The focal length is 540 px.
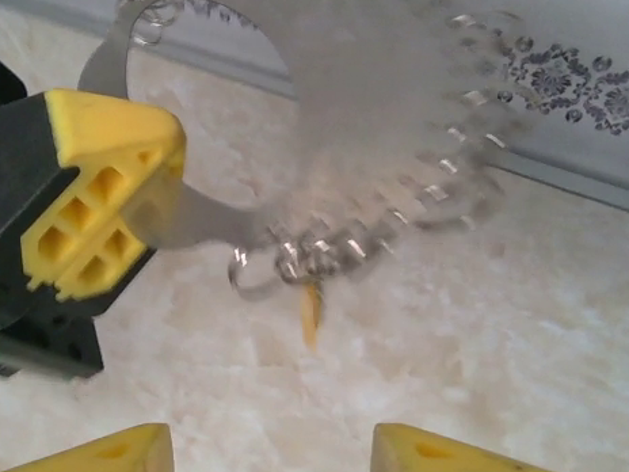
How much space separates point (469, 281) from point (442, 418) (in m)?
0.116

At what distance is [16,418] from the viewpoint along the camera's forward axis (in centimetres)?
39.9

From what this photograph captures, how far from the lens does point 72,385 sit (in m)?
0.412

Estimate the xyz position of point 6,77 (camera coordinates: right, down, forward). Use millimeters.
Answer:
(-130, -67, 215)

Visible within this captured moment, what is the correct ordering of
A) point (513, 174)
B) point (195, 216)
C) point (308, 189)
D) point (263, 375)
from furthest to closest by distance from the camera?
point (513, 174) > point (263, 375) > point (195, 216) > point (308, 189)

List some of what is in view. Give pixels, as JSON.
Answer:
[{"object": "keyring", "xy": [392, 80]}]

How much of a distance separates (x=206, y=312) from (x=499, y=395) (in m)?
0.237

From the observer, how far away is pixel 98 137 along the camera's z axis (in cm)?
14.5

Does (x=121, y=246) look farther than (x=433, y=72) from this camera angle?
Yes

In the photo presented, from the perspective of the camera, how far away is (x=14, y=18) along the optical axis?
0.661 metres

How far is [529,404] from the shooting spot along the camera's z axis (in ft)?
1.308

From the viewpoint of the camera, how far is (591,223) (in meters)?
0.475

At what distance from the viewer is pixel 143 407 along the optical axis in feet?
1.322

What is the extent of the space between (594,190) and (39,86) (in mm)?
590

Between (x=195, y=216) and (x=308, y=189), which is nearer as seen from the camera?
(x=308, y=189)

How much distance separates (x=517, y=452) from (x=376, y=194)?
12.77 inches

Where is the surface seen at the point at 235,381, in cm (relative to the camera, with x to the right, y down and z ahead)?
(-6.2, 11.4, 41.2)

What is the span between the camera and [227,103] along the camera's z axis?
0.565m
